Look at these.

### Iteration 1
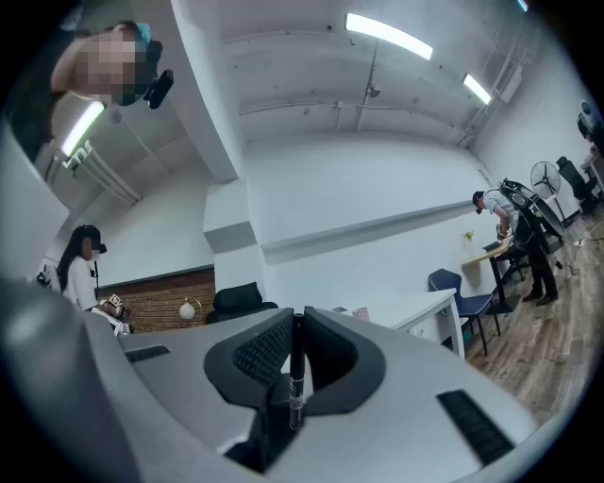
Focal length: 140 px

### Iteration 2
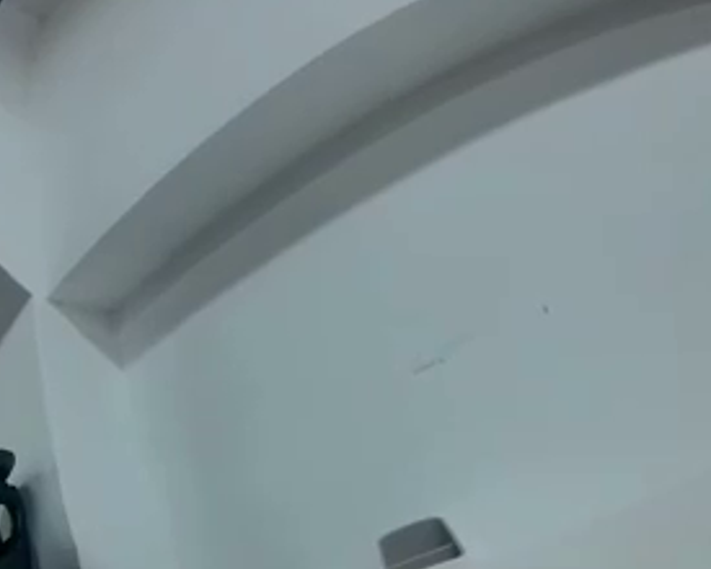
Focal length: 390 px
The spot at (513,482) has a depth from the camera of 47 centimetres.
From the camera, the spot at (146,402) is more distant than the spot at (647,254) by 21 centimetres.
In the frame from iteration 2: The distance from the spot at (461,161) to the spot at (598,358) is 37 centimetres.
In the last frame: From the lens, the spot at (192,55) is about 76 centimetres away.
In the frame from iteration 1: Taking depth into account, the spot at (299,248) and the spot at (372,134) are 242 centimetres apart.
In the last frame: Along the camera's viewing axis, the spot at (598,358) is 49 centimetres out.
